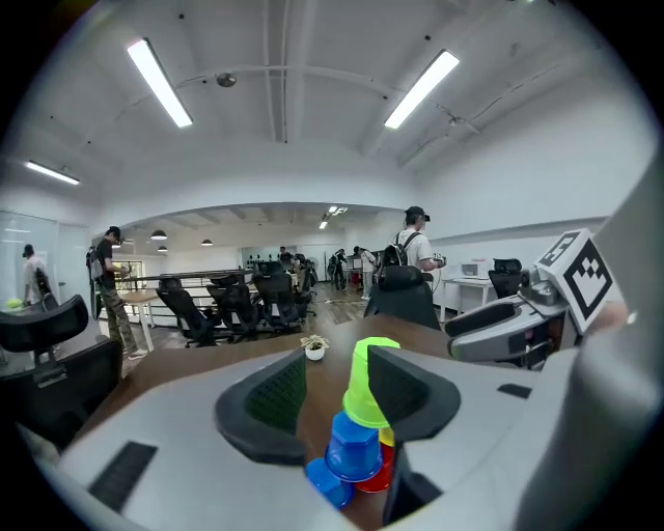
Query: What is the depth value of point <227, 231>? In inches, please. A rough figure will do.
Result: 175
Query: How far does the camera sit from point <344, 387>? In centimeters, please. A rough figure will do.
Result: 34
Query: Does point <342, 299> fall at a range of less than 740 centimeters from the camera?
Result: yes
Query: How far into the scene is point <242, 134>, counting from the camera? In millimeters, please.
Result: 2114
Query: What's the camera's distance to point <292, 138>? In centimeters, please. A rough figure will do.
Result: 229
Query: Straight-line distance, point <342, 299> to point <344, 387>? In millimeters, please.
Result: 4051
